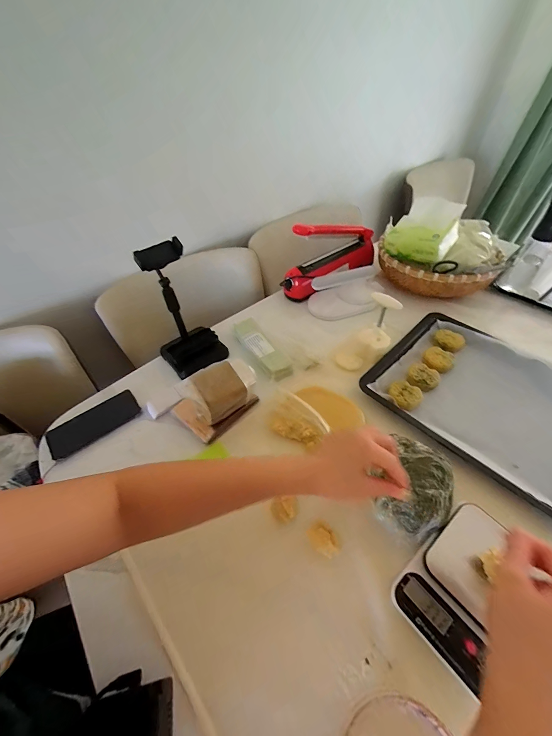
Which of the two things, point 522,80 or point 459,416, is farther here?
point 522,80

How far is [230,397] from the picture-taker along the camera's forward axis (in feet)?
1.642

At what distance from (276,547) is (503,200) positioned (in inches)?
70.51

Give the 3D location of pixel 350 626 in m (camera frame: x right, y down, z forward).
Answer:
(0.091, 0.316, 0.354)

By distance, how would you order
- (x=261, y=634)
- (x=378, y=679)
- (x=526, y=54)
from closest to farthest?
(x=378, y=679) < (x=261, y=634) < (x=526, y=54)

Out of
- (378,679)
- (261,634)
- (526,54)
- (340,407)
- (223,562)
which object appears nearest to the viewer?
(378,679)

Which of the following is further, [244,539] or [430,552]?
[244,539]

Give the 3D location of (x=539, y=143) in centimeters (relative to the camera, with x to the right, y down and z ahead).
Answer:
(110.9, -94.5, 122.2)

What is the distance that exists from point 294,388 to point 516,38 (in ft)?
5.530

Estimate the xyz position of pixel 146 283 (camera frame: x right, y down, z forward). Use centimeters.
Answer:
(-31.1, -20.3, 69.6)

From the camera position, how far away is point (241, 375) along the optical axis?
511 mm

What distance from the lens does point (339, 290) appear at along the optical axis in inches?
30.03

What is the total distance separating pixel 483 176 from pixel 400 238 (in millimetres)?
1360

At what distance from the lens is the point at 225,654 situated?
35.5 cm

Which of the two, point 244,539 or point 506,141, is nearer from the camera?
point 244,539

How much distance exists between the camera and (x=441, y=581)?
35.5 centimetres

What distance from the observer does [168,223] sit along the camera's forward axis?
0.667m

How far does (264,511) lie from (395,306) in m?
0.426

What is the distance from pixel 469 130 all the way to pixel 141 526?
6.622ft

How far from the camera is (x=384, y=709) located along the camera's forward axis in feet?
0.953

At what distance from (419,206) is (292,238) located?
396 millimetres

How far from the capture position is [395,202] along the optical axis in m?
1.244

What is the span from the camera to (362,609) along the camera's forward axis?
0.361 metres
